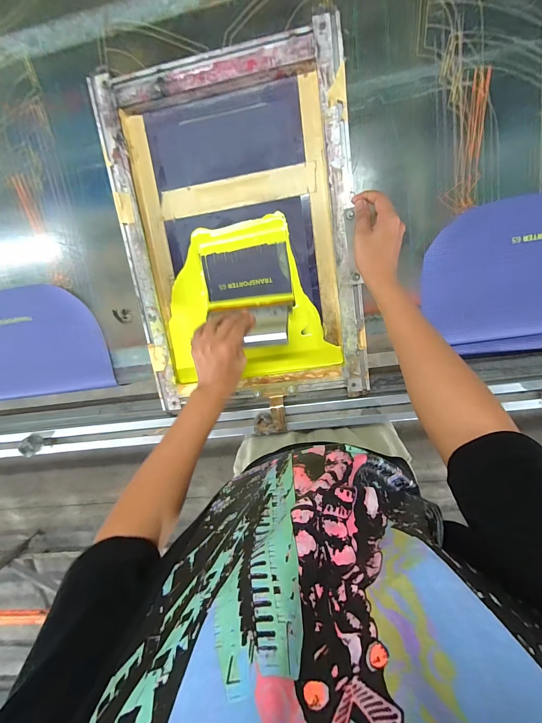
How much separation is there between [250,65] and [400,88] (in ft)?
0.773

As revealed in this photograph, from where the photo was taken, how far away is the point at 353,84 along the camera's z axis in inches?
18.48

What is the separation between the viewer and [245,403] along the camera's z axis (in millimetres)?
620

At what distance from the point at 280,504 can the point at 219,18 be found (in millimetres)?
734

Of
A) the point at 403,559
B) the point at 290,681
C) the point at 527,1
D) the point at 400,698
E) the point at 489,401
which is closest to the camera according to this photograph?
the point at 400,698

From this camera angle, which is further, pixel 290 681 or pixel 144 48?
pixel 144 48

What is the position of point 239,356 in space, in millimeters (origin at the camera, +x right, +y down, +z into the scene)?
(-50, -8, 476)

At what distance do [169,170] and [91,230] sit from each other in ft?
0.615

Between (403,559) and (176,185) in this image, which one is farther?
(176,185)

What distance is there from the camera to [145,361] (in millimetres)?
625

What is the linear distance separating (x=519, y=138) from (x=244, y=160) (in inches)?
17.26

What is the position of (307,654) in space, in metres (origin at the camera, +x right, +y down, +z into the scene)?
(0.024, 0.189, 0.196)

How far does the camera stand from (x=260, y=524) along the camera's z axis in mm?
310

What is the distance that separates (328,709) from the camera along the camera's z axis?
167 millimetres

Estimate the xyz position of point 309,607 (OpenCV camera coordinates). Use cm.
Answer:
(2.9, 18.1, 22.3)

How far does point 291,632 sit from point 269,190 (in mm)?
566

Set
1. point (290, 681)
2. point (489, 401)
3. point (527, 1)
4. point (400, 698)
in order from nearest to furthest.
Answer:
point (400, 698)
point (290, 681)
point (489, 401)
point (527, 1)

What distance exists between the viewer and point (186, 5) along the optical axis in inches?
18.88

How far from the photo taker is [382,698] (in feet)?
0.510

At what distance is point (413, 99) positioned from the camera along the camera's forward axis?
469mm

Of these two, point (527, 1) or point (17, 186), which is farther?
point (17, 186)

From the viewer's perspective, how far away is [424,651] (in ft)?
0.572

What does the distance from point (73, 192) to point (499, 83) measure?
28.57 inches
